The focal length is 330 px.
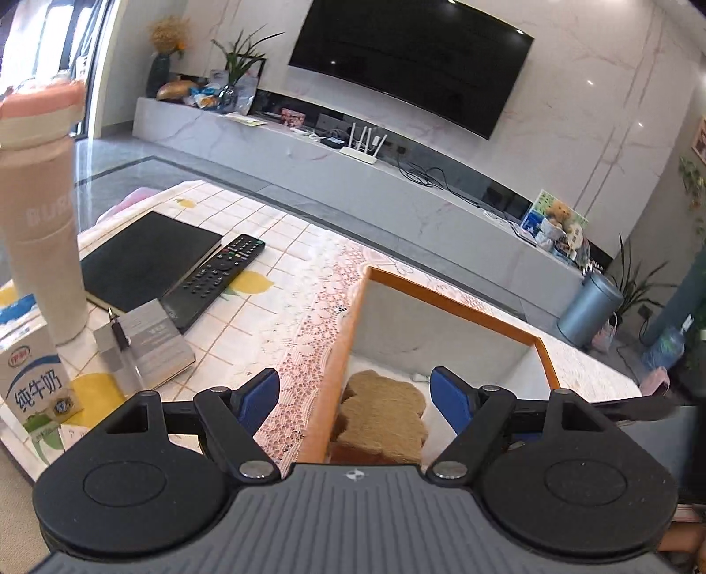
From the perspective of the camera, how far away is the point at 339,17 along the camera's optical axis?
125.5 centimetres

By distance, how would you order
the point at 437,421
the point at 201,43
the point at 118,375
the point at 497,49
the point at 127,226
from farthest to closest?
1. the point at 201,43
2. the point at 497,49
3. the point at 127,226
4. the point at 437,421
5. the point at 118,375

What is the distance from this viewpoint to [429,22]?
118.6cm

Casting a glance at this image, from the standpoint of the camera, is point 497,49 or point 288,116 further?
point 288,116

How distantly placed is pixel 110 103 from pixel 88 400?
228.5 centimetres

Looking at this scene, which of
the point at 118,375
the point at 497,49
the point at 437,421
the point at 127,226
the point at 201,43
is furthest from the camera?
the point at 201,43

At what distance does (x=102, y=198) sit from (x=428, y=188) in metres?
1.579

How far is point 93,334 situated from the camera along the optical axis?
228 millimetres

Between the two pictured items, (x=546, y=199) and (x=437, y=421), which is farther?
(x=546, y=199)

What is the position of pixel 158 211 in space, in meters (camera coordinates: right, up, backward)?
(-0.307, 0.131, -0.437)

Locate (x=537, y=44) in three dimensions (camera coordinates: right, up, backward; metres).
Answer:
(0.966, 1.329, -1.156)

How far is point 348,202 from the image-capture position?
165.6cm

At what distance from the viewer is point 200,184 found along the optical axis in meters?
0.564

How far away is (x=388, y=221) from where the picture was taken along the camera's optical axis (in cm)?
166.5

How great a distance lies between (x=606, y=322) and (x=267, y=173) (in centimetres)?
205.7

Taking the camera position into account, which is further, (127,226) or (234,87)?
(234,87)

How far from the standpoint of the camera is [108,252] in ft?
1.064

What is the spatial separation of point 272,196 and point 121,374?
57.65 inches

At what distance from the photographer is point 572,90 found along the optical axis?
4.033 feet

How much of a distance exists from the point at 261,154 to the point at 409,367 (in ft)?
5.280

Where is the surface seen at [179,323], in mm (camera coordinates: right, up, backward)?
(-175, -28, -295)

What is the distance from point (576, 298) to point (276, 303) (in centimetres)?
175.8

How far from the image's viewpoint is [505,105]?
1.400 m
